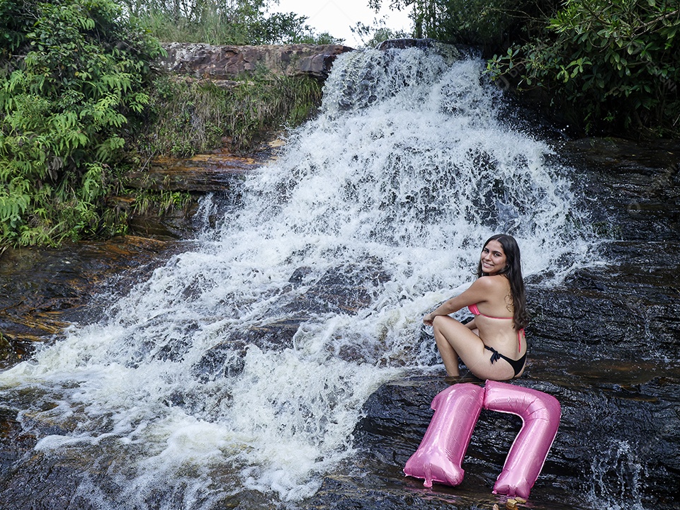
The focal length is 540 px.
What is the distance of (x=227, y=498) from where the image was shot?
11.4 ft

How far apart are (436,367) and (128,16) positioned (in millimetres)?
9852

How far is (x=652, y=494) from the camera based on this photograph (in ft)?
11.4

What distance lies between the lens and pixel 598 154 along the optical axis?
7.68 meters

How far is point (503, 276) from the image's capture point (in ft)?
13.2

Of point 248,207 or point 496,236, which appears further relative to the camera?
point 248,207

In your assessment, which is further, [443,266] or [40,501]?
[443,266]

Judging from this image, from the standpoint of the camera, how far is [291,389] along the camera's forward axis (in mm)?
4607

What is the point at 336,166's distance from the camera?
8.78 m

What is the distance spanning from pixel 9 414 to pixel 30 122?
582 cm

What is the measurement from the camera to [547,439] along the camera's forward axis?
346 cm

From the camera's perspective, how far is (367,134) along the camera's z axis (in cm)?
935

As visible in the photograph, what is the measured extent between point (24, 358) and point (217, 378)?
7.56 ft

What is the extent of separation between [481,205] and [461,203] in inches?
10.8

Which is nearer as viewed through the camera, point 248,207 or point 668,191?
point 668,191

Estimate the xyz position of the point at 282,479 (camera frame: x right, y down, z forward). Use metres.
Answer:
(-0.40, 1.54, 3.70)

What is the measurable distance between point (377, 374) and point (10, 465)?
2843mm

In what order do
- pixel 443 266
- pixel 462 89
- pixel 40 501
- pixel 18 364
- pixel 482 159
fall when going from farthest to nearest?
1. pixel 462 89
2. pixel 482 159
3. pixel 443 266
4. pixel 18 364
5. pixel 40 501

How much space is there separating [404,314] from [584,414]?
2065 millimetres

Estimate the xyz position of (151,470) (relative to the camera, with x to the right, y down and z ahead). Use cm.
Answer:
(-131, 151, 374)

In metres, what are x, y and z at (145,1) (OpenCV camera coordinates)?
(-4.97, -6.48, 13.67)

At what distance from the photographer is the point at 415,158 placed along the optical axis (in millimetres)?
8263

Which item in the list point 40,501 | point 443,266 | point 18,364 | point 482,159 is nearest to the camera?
point 40,501
